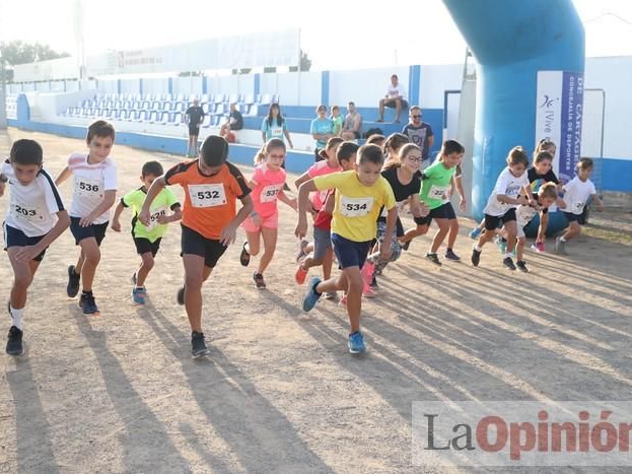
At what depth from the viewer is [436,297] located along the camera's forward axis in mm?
7024

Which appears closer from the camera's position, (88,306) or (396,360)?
(396,360)

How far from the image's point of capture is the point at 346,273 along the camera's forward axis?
5370 mm

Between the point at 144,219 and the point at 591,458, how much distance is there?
3365 mm

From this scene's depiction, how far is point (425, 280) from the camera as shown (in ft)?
25.4

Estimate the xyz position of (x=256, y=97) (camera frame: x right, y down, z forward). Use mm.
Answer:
(-2233, -5184, 27244)

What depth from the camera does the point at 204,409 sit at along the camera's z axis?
13.9 feet

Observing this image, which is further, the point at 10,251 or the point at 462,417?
the point at 10,251

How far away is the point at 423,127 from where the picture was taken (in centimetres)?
1436

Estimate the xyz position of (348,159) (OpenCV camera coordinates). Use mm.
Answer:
(285, -677, 6417)

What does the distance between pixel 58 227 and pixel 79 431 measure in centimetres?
159

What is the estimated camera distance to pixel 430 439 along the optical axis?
392cm

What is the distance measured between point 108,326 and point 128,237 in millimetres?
4024

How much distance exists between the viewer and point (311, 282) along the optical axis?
20.0 ft

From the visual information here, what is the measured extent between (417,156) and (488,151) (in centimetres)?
424

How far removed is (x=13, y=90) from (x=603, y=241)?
56.9 m

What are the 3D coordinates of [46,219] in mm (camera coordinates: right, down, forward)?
(-1957, -125, 5281)

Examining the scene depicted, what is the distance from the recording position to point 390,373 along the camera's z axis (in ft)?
16.2

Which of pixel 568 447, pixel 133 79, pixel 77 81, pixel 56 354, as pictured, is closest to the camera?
pixel 568 447

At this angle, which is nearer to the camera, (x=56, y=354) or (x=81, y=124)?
(x=56, y=354)

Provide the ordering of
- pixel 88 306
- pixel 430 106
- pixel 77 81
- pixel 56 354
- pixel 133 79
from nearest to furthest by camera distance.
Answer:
pixel 56 354 → pixel 88 306 → pixel 430 106 → pixel 133 79 → pixel 77 81

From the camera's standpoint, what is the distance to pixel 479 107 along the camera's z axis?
10.8 m

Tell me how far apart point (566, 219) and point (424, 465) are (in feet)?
24.6
